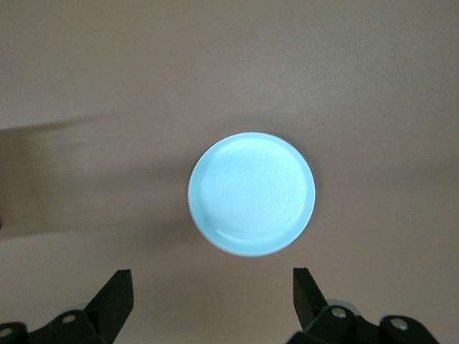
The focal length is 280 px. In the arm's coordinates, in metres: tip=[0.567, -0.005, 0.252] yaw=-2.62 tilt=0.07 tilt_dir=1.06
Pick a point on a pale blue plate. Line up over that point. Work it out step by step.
Pale blue plate: at (252, 190)
Spot straight below the gripper: (233, 186)
Gap right in the image: about 0.029 m
Gap up in the image: about -0.006 m
Image right, in the arm's axes = (cos(yaw), sin(yaw)) = (cos(-2.62), sin(-2.62)) = (-0.867, -0.498)
Image up, in the arm's axes = (-sin(yaw), cos(yaw)) = (0.498, -0.867)
Move = gap right * image right + gap up * image up = 0.029 * (-0.867, -0.498) + (-0.006) * (0.498, -0.867) = (-0.028, -0.009) m
New position = tip + move = (0.567, -0.005) + (-0.028, -0.009) = (0.539, -0.014) m
Length of the move = sqrt((-0.028)^2 + (-0.009)^2) = 0.029 m
Lined up before the move (within 0.02 m)? 0.029 >= 0.02, so no
